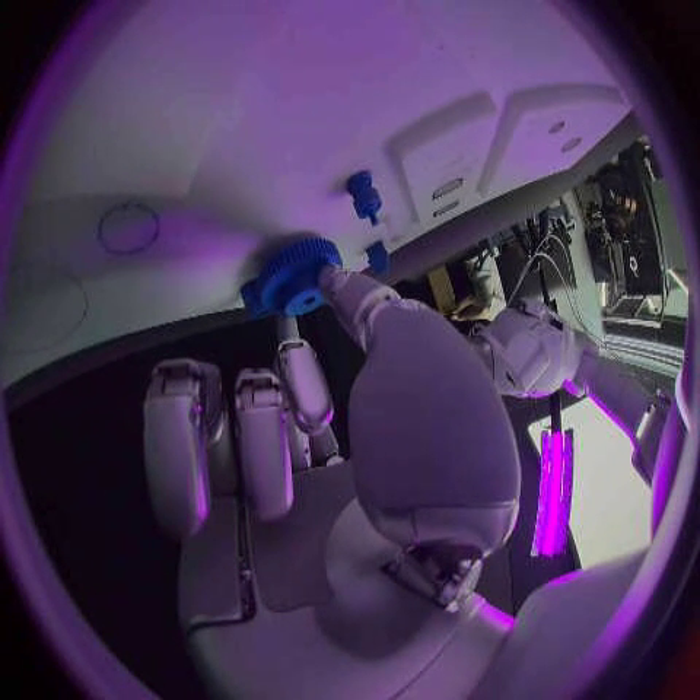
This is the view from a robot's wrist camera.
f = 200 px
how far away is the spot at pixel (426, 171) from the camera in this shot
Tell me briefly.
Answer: Close to 3.4in.
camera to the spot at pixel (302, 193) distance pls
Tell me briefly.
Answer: Estimated at 3.2in.
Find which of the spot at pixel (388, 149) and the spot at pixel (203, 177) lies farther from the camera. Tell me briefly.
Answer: The spot at pixel (388, 149).
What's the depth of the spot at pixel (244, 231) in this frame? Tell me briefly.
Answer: The depth is 3.3in.
